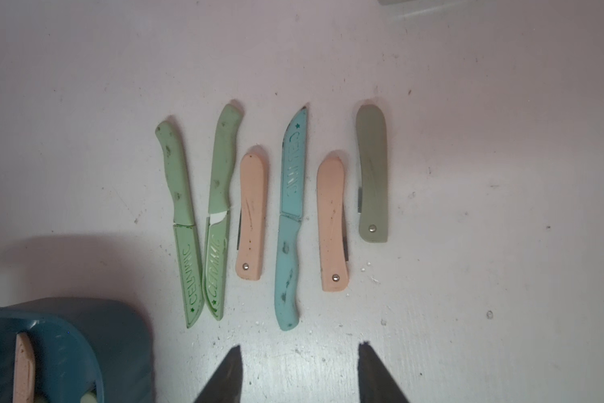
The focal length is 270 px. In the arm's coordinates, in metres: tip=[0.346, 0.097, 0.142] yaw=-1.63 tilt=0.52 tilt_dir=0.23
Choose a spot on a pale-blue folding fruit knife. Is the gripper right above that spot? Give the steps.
Pale-blue folding fruit knife: pixel (293, 158)
Where the gripper would land: (332, 277)
Offset right in the image ~ -0.034 m
Offset up in the image ~ 0.092 m
Image right, in the arm's axes = (cos(yaw), sin(yaw)) = (cos(-1.63), sin(-1.63)) = (-0.059, -0.998)
Image up, in the arm's axes = (-sin(yaw), cos(yaw)) = (0.998, -0.059)
Move = offset right * image right + offset up * image up = -0.034 * (-0.059, -0.998) + 0.092 * (0.998, -0.059) = (0.094, 0.029) m
New position = tip + move = (0.346, 0.097) + (0.094, 0.029) = (0.440, 0.126) m
Distance to move = sqrt(0.094**2 + 0.029**2) = 0.098 m
Lined up (within 0.02 m)? 0.098 >= 0.02, so no
